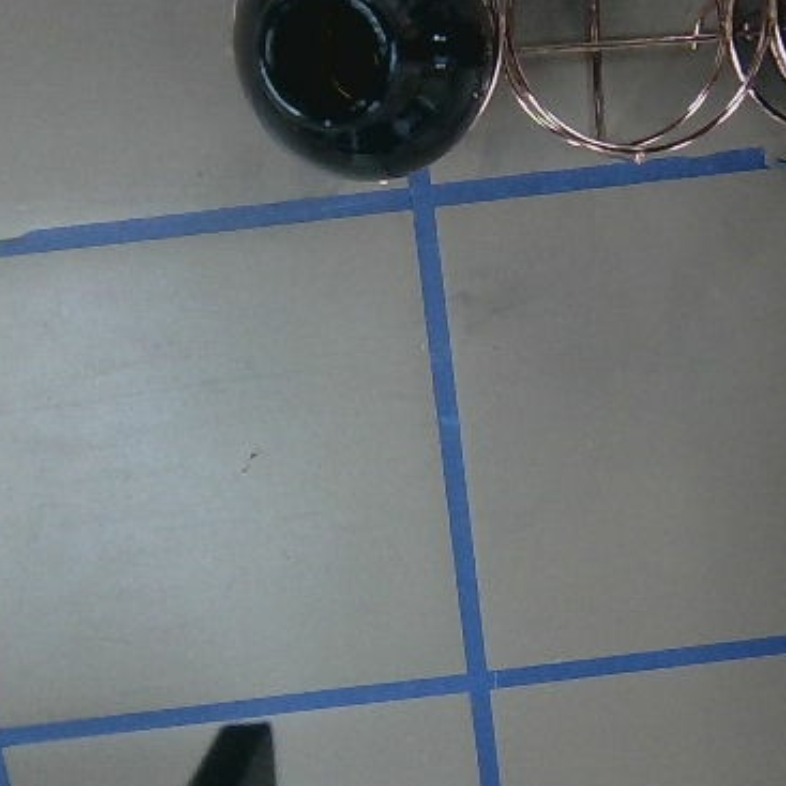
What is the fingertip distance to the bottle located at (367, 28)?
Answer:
12.8 centimeters
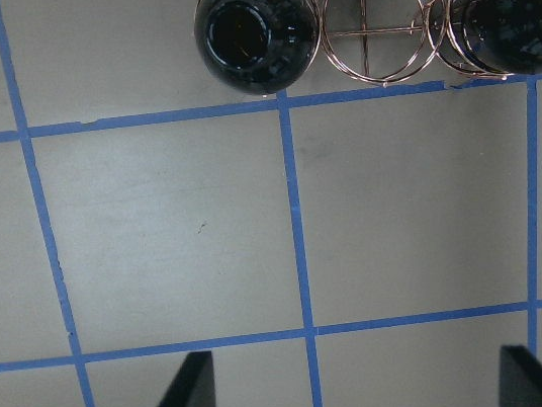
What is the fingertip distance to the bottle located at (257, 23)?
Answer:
12.9 centimeters
